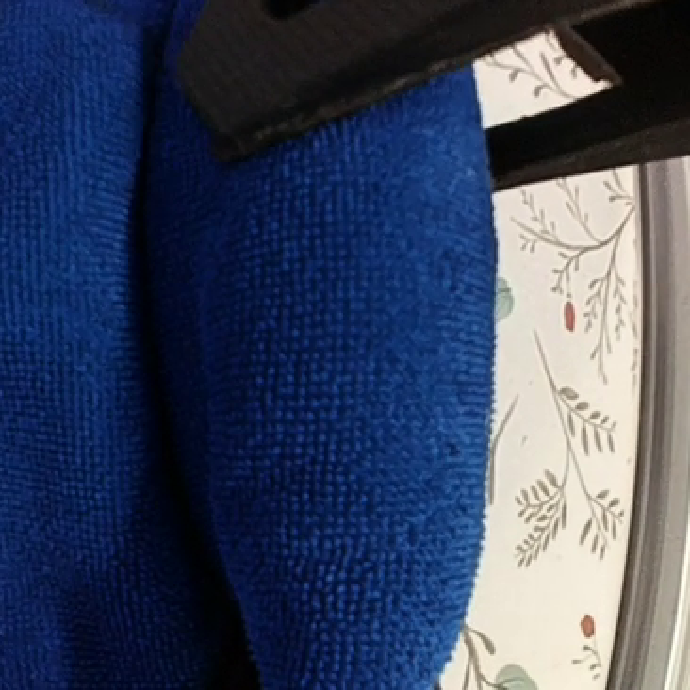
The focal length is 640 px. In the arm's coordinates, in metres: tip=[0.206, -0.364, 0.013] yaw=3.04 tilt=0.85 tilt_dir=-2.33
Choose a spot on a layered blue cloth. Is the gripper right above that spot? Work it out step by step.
Layered blue cloth: pixel (102, 402)
Spot straight below the gripper: (286, 607)
Error right in the picture ~ -0.037 m
Error up in the picture ~ 0.035 m
Picture right, in the arm's axes = (cos(yaw), sin(yaw)) = (cos(3.04), sin(3.04)) = (-0.995, 0.101)
Picture up, in the arm's axes = (-sin(yaw), cos(yaw)) = (-0.101, -0.995)
Move = error right * picture right + error up * picture up = -0.037 * (-0.995, 0.101) + 0.035 * (-0.101, -0.995) = (0.033, -0.039) m
Target = tip + move = (0.206, -0.364) + (0.033, -0.039) = (0.239, -0.403) m
Length of the move = sqrt(0.033**2 + (-0.039)**2) = 0.051 m
Lined up (within 0.02 m)? 0.051 >= 0.02, so no
